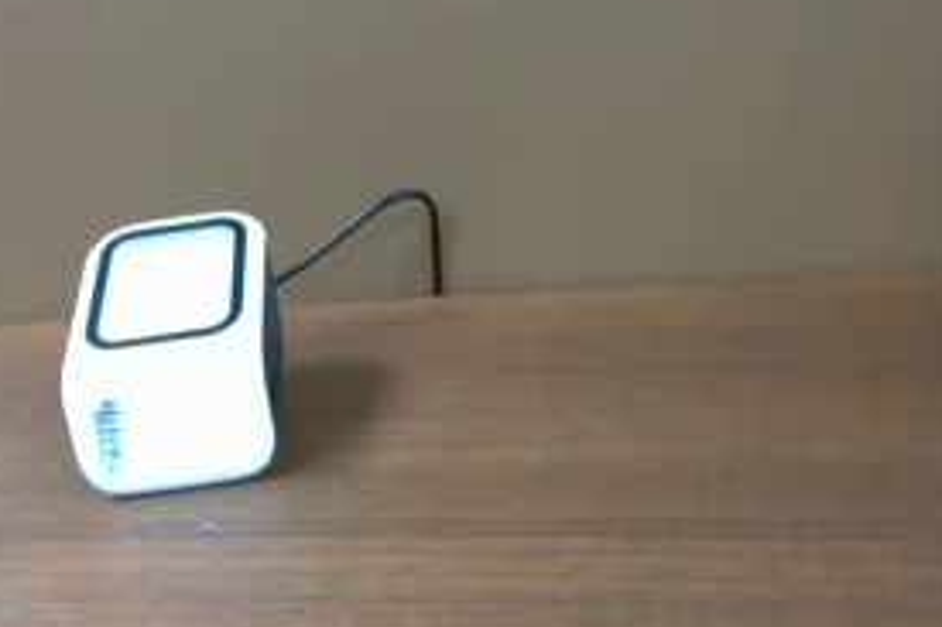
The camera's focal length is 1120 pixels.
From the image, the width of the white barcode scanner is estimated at 9.3 cm.
